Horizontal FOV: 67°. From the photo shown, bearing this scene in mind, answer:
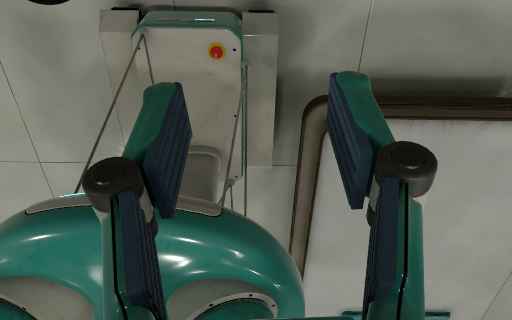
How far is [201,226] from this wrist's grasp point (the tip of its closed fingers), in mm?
398

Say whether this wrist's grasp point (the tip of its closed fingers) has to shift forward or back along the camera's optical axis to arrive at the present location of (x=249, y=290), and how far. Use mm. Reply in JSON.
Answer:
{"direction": "forward", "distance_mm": 390}

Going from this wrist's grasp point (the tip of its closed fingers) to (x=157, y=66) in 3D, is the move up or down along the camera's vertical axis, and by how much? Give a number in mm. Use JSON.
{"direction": "up", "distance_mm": 246}

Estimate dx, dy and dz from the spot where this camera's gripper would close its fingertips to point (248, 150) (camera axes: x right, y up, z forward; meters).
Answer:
(-0.026, 0.020, 1.174)

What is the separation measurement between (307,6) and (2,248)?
1.017m

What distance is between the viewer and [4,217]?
171.4 cm

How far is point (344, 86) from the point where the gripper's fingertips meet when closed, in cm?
3.2

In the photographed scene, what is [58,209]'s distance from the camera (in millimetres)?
521

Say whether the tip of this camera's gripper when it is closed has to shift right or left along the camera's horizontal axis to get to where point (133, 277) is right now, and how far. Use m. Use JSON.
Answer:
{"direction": "left", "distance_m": 0.026}

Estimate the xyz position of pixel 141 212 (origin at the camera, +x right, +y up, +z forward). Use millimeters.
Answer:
(-30, -14, 99)

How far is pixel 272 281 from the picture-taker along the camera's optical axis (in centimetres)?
54.2

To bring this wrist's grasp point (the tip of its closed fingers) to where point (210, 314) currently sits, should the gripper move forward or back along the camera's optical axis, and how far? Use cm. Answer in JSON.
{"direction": "forward", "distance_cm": 36.8}

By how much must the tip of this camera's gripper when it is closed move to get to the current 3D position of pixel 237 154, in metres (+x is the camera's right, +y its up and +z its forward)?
(-0.060, 0.005, 1.106)

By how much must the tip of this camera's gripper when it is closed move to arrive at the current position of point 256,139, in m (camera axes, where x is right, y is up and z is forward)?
(0.001, 0.056, 1.148)

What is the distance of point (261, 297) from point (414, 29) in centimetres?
103.8

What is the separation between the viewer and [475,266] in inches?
53.20

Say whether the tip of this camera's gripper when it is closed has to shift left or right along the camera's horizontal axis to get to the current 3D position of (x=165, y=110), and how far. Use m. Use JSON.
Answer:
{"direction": "left", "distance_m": 0.030}

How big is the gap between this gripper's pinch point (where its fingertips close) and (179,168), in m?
0.031

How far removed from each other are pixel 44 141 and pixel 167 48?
75.7cm

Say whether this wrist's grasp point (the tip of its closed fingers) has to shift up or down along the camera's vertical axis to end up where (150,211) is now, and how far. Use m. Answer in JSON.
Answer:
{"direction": "down", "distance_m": 0.027}
